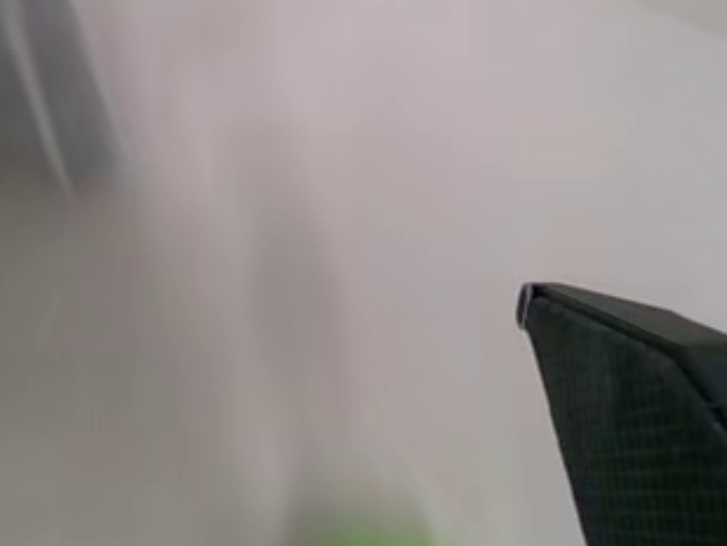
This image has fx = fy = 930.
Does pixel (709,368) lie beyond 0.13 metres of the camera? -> no
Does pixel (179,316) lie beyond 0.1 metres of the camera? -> yes
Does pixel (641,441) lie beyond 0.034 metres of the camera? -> yes
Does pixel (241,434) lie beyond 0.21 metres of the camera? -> no
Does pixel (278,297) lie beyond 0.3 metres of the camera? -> no
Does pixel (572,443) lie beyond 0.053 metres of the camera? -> yes
